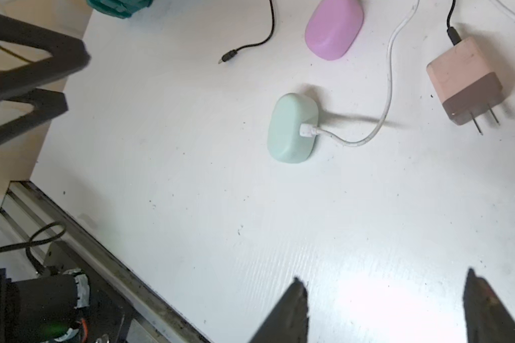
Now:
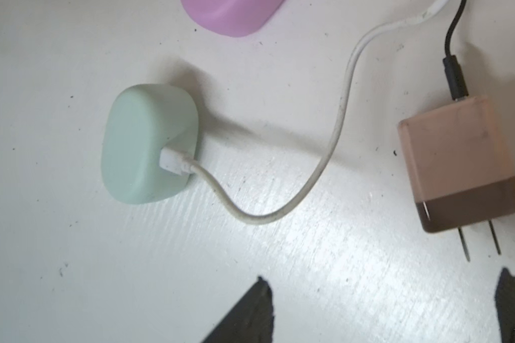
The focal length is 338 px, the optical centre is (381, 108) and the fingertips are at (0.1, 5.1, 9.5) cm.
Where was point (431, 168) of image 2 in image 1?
[446, 81]
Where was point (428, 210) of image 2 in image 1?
[449, 108]
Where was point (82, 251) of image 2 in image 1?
[252, 212]
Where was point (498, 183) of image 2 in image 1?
[485, 78]
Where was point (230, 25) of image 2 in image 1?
[331, 51]
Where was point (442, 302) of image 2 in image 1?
[475, 178]
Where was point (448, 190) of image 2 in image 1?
[457, 90]
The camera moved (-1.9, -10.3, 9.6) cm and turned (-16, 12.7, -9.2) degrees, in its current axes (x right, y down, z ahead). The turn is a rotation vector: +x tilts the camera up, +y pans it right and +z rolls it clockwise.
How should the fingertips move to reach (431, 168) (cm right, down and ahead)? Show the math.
In image 1: (446, 81)
Lens distortion: small
Corrected for the turn = (446, 81) rotated by (16, -12.7, 9.2) degrees = (383, -12)
Shift in y = -12 − 168 = -180 px
Pixels from centre = -12 − 108 = -120 px
Depth = (focal length × move down − pixels from centre × move ahead) / shift = (338 × (-10.3) − (-120) × 9.6) / (-180) = (-3481.4 − (-1152)) / (-180) = -2329.4 / (-180) = 12.9 cm
Right of the camera ≈ 1.9 cm
Down from the camera ≈ 2.1 cm
From the fingertips = (right, down, depth) − fingertips = (1.9, 2.1, 12.9) − (0.1, 5.1, 9.5) = (1.8, -3.0, 3.4) cm
Between the fingers? no
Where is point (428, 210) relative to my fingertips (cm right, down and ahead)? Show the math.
In image 1: (449, 108)
Lens distortion: small
Corrected for the turn = (449, 108) rotated by (16, -12.7, 9.2) degrees = (381, 17)
Shift in y = 17 − 210 = -193 px
Pixels from centre = 17 − 108 = -91 px
Depth = (focal length × move down − pixels from centre × move ahead) / shift = (338 × (-10.3) − (-91) × 9.6) / (-193) = (-3481.4 − (-873.6)) / (-193) = -2607.8 / (-193) = 13.5 cm
Right of the camera ≈ 1.9 cm
Down from the camera ≈ 3.8 cm
From the fingertips = (right, down, depth) − fingertips = (1.9, 3.8, 13.5) − (0.1, 5.1, 9.5) = (1.8, -1.3, 4.0) cm
Between the fingers? no
